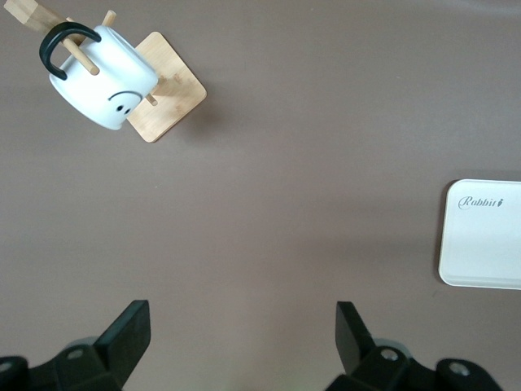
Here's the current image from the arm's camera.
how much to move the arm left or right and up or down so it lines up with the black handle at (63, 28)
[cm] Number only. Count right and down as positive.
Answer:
-19.3, -22.1
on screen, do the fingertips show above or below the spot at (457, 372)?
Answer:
Above.
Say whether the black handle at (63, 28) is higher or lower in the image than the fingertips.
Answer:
Higher.
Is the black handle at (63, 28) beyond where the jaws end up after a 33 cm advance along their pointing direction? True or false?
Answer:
False.
